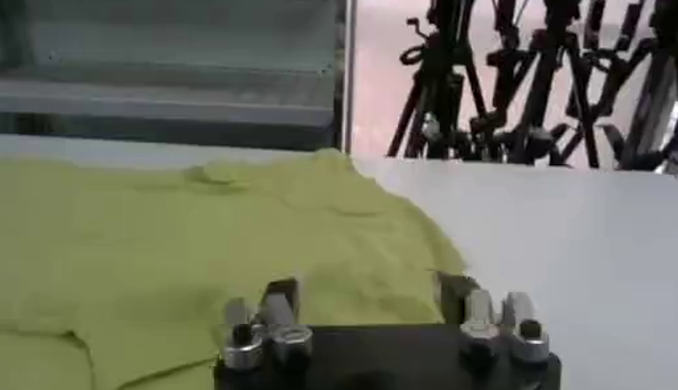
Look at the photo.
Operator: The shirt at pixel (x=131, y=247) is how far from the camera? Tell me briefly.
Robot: Maybe 31.2 cm.
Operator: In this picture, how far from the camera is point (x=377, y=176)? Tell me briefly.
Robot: Close to 44.7 cm.
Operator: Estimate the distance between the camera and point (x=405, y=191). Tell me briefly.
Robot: About 42.0 cm from the camera.
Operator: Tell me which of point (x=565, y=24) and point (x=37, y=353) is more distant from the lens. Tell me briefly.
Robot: Point (x=565, y=24), by depth.
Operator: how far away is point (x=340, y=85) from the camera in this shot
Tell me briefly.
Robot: 78.4 cm from the camera.
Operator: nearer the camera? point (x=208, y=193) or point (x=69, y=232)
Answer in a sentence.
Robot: Point (x=69, y=232) is closest.
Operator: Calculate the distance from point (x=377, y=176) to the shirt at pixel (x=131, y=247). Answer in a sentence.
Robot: The distance is about 23.8 cm.
